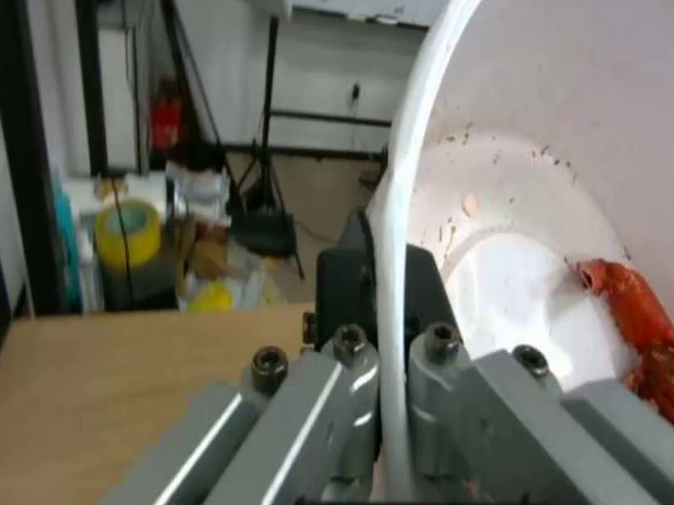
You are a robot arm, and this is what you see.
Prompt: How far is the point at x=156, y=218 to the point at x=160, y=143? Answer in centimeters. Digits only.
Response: 155.4

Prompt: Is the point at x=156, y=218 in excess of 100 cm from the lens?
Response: No

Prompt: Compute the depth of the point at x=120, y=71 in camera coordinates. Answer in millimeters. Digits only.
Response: 1403

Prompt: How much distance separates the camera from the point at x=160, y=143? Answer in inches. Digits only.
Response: 86.8

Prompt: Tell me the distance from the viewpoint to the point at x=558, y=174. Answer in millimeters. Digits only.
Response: 224

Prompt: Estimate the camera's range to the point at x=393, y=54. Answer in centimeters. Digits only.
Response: 272.4

